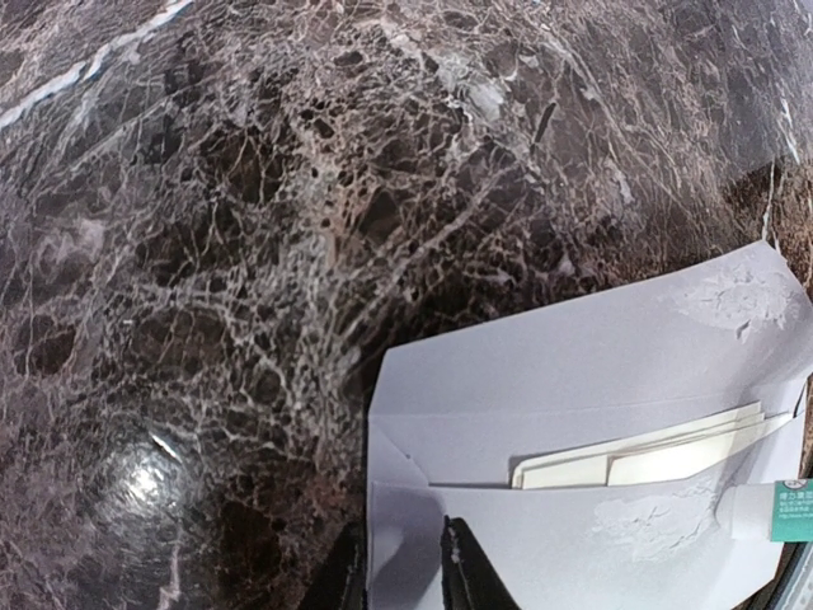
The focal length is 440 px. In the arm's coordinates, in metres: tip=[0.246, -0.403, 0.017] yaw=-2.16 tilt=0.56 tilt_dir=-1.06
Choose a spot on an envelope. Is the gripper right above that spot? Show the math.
Envelope: at (706, 339)
Going straight down, the gripper lands at: (402, 532)
Gap right in the picture: about 0.111 m
Gap up in the picture: about 0.043 m
Picture right, in the arm's axes = (cos(yaw), sin(yaw)) = (cos(-2.16), sin(-2.16)) = (-0.556, -0.831)
Picture up, in the arm's axes = (-sin(yaw), cos(yaw)) = (0.831, -0.556)
Move = gap right * picture right + gap up * picture up = 0.111 * (-0.556, -0.831) + 0.043 * (0.831, -0.556) = (-0.026, -0.116) m
Target = tip + move = (0.246, -0.403) + (-0.026, -0.116) = (0.220, -0.519) m
Distance to move = sqrt((-0.026)^2 + (-0.116)^2) = 0.119 m
Lined up (within 0.02 m)? 0.119 >= 0.02, so no
